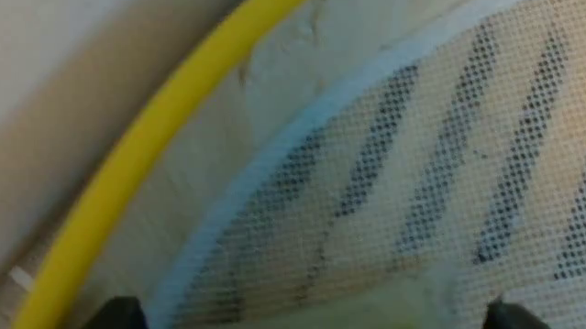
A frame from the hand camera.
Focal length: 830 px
Query: distance camera the spot at (387,82)
Answer in cm. Answer in JSON.
Result: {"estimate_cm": 16.8}
Query: Work out how far the spot at (268,103) is from the camera's viewpoint. Answer in cm. Answer in JSON.
Result: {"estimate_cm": 15.0}
Query: Say which is nearer to the lens: the spot at (211,269) or the spot at (60,133). Answer in JSON.
Result: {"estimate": "spot at (211,269)"}
Query: Based on this photo, what's the distance between the spot at (503,225) and the spot at (211,269)? Answer in cm. Answer in JSON.
Result: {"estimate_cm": 5.6}
